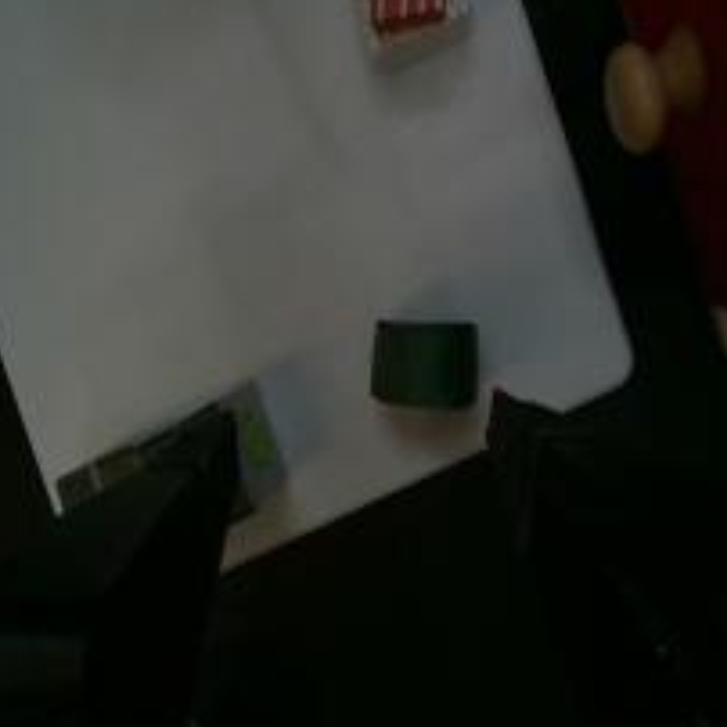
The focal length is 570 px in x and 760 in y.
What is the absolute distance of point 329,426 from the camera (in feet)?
0.79

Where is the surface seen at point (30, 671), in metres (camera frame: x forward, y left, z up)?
(0.068, 0.041, -0.029)

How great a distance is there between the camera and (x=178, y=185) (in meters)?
0.24

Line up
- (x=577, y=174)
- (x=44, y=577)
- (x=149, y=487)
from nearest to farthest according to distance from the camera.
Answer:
(x=44, y=577)
(x=149, y=487)
(x=577, y=174)

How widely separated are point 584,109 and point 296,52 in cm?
11.2

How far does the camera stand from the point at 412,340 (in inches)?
7.82

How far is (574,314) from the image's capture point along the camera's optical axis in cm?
21.6

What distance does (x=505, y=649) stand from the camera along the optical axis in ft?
0.78

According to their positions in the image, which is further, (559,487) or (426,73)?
(426,73)

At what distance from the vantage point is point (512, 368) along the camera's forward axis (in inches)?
8.78

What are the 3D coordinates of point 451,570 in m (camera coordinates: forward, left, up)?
(0.238, -0.037, -0.065)

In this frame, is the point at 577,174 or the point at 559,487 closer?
the point at 559,487

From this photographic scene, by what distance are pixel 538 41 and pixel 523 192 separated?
4.1cm

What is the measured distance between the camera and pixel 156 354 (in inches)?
9.99

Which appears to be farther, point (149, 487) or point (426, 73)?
point (426, 73)

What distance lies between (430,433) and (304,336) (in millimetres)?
61

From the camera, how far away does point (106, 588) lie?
0.07m

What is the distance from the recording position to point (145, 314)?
0.25 metres

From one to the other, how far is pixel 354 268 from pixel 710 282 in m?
0.13

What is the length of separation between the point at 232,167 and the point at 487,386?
0.13 metres

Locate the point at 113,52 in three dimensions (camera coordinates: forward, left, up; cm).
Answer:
(24.4, 11.1, 10.4)

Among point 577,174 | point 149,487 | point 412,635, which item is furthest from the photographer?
point 412,635

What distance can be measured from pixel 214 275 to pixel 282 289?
0.03 m
